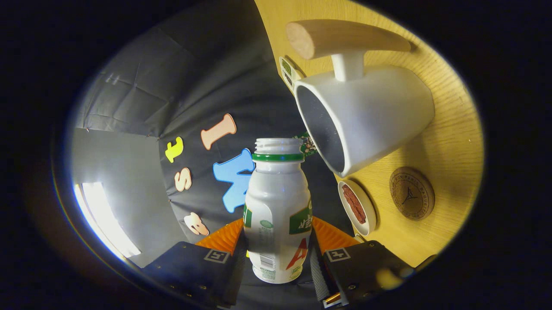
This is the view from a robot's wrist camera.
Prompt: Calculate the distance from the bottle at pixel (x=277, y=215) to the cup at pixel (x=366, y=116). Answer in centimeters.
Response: About 8.9 centimeters

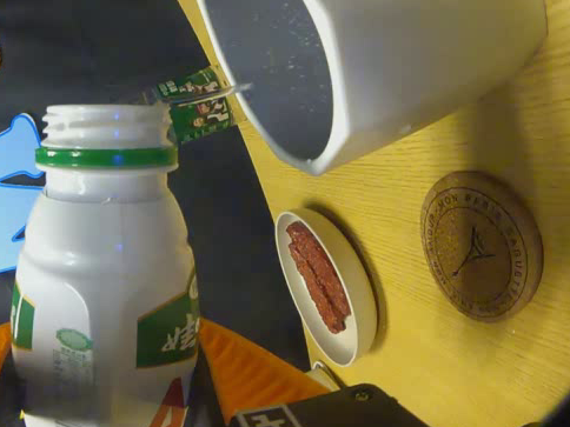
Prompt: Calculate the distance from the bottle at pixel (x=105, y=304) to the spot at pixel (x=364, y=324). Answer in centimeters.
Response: About 28.2 centimeters

